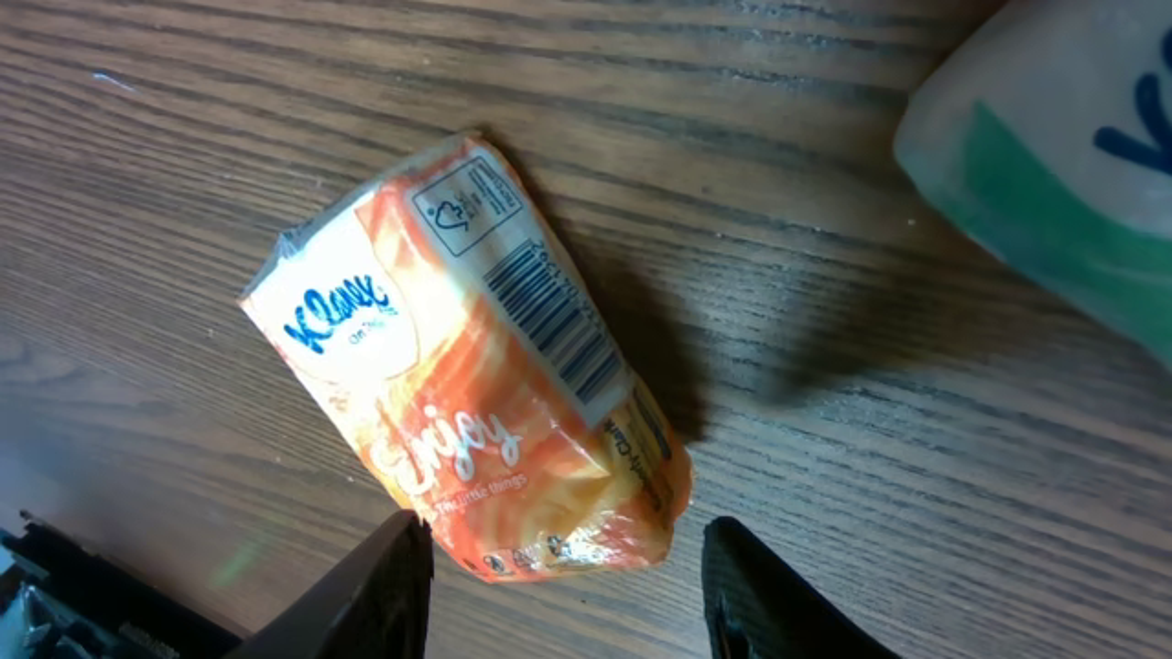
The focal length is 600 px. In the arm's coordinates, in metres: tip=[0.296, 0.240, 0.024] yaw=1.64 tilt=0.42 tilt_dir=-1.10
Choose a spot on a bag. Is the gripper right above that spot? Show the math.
Bag: at (416, 302)
Spot straight below the gripper: (588, 526)
Error right in the picture ≈ -0.030 m
Error up in the picture ≈ 0.034 m
Picture right, in the arm's axes = (cos(yaw), sin(yaw)) = (cos(1.64), sin(1.64)) = (-0.069, 0.998)
Picture up, in the arm's axes = (-sin(yaw), cos(yaw)) = (-0.998, -0.069)
Move = error right × picture right + error up × picture up = -0.030 × (-0.069, 0.998) + 0.034 × (-0.998, -0.069) = (-0.032, -0.032) m
Target = tip + move = (0.296, 0.240) + (-0.032, -0.032) = (0.264, 0.208) m
Length of the move = √((-0.032)² + (-0.032)²) = 0.045 m
Lined up (within 0.02 m)? 0.045 ≥ 0.02, so no
